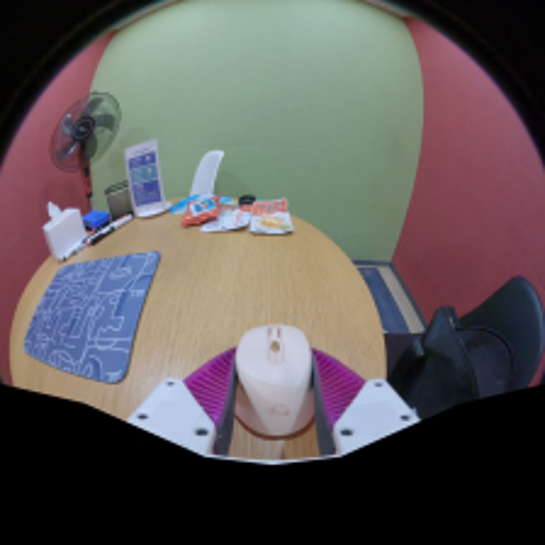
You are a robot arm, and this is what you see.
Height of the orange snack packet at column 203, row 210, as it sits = 3 centimeters
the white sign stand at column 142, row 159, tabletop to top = 19 centimeters
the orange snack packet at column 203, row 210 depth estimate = 43 centimeters
